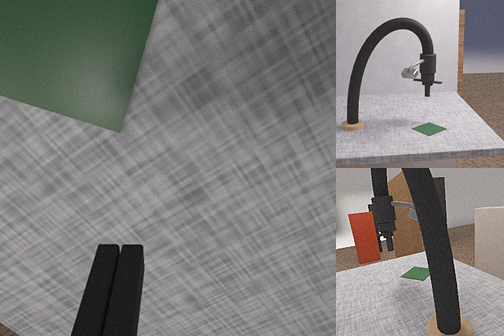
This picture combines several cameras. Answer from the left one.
<question>Identify whether the tile at (62, 54) is left or right of the gripper in the image.</question>
<answer>left</answer>
<question>what is distance of the tile at (62, 54) to the camera
(Unit: centimeters)</question>
<answer>20.4</answer>
